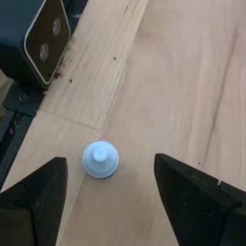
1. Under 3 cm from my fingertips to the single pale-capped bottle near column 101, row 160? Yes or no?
yes
